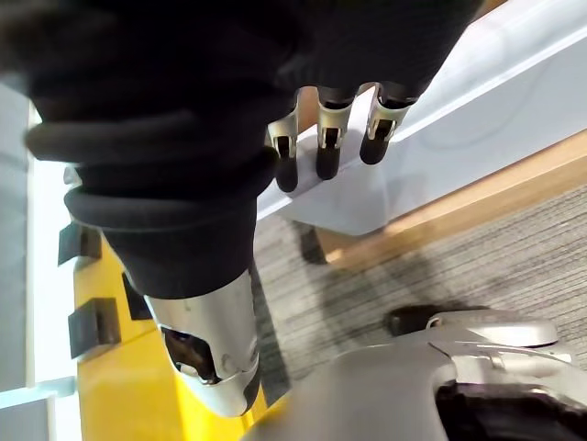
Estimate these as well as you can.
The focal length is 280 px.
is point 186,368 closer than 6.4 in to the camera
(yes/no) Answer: yes
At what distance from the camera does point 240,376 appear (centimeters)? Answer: 11.0 cm from the camera.
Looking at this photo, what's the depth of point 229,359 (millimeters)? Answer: The camera is 101 mm from point 229,359.
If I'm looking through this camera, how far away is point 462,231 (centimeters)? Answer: That's 55.0 cm.
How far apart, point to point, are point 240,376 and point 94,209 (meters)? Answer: They're about 0.082 m apart.
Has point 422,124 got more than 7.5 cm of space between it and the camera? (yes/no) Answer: yes
